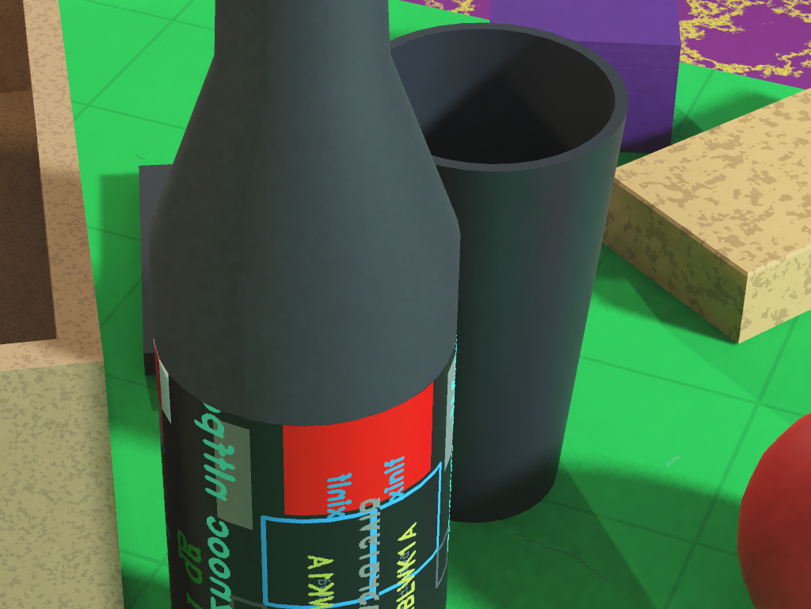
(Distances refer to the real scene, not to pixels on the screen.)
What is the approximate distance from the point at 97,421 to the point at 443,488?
72 mm

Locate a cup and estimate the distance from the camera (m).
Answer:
(515, 237), 0.504 m

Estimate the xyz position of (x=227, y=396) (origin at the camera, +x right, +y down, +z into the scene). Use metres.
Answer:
(-0.033, 0.017, 0.418)

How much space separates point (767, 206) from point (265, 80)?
0.279m

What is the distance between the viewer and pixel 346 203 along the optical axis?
39.9 cm

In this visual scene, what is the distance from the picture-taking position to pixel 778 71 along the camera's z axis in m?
2.120

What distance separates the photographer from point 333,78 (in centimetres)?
39.1

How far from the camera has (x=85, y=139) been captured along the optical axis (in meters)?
0.705

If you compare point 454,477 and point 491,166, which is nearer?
point 491,166

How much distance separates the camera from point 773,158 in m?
0.658

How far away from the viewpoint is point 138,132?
0.709m

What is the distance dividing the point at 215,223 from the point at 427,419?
0.061 m

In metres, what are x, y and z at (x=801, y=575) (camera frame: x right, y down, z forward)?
(0.088, 0.060, 0.495)

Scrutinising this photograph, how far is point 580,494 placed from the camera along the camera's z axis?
57.6cm

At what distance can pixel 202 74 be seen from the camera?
2.421ft

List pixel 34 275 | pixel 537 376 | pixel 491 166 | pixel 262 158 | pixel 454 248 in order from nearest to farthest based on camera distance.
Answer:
pixel 262 158 → pixel 454 248 → pixel 491 166 → pixel 537 376 → pixel 34 275

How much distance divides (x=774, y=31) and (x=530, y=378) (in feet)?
5.582

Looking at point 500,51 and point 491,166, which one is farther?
point 500,51
